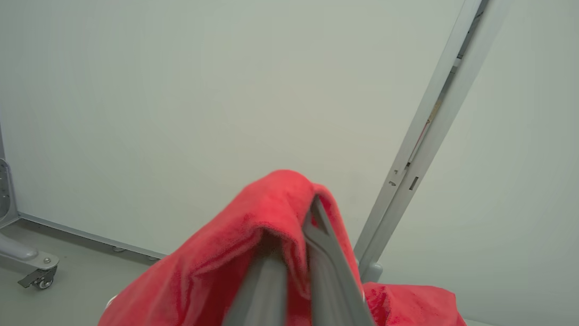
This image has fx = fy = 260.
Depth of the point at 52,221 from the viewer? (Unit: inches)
I'd say 28.1 in.

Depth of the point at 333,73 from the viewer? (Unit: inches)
I'd say 21.2 in.

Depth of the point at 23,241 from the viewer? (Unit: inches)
I'd say 28.1 in.

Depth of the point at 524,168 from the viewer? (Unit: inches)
I'd say 22.6 in.

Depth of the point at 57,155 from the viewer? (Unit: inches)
I'd say 25.3 in.

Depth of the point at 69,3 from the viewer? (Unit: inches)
I'd say 20.2 in.

